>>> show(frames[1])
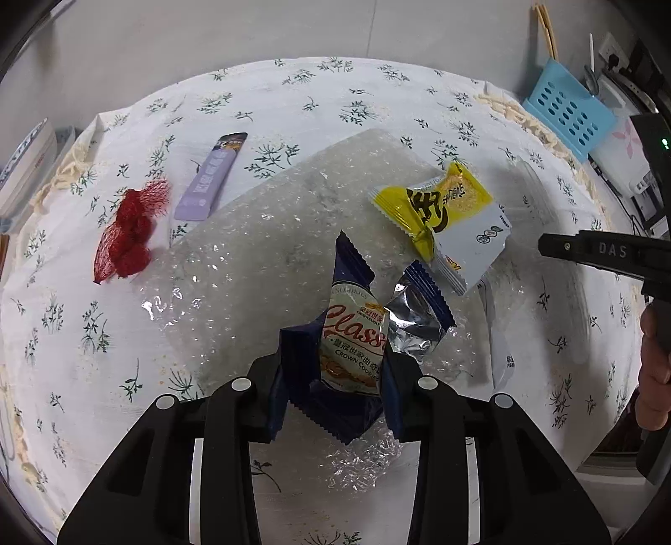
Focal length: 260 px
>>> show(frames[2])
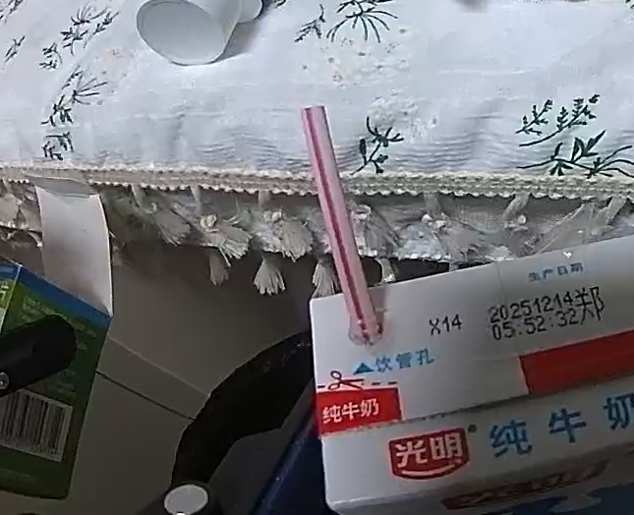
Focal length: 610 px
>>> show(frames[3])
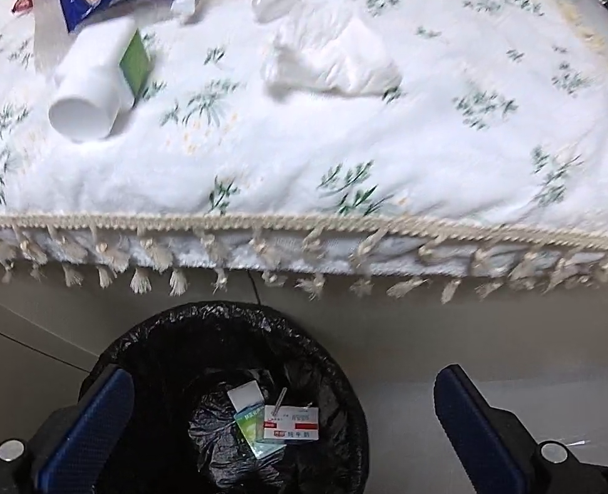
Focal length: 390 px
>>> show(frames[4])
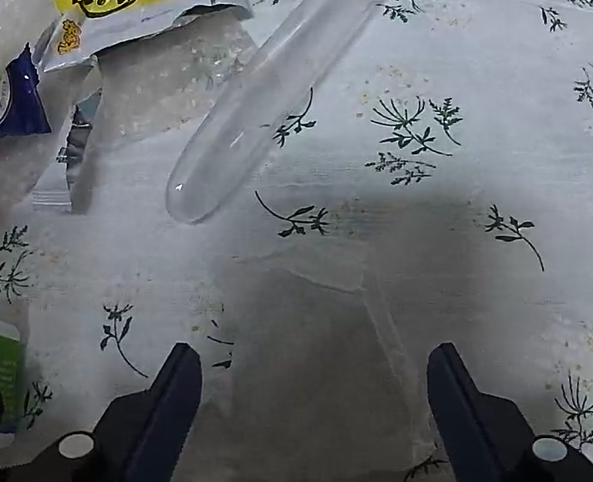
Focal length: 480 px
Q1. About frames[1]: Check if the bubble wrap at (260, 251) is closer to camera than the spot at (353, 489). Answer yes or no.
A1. No.

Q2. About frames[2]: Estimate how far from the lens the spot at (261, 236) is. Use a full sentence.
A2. Measured from the camera, the spot at (261, 236) is 25.0cm away.

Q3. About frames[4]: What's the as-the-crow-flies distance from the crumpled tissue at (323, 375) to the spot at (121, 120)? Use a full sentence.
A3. The segment joining the crumpled tissue at (323, 375) and the spot at (121, 120) has a length of 13.7cm.

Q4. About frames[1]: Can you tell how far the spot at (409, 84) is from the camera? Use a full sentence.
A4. Measured from the camera, the spot at (409, 84) is 25.6cm away.

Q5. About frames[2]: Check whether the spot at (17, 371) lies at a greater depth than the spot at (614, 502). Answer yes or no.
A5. Yes.

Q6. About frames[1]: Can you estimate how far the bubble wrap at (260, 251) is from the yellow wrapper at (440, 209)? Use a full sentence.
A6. The direct distance between the yellow wrapper at (440, 209) and the bubble wrap at (260, 251) works out to 12.1cm.

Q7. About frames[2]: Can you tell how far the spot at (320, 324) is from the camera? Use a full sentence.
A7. The camera depth at the spot at (320, 324) is 10.8cm.

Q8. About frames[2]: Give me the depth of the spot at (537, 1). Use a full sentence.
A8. From where the picture was taken, the spot at (537, 1) is about 18.6cm away.

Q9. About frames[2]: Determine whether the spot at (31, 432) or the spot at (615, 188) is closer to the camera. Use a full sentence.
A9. The nearer to the camera, of the spot at (31, 432) and the spot at (615, 188), is the spot at (615, 188).

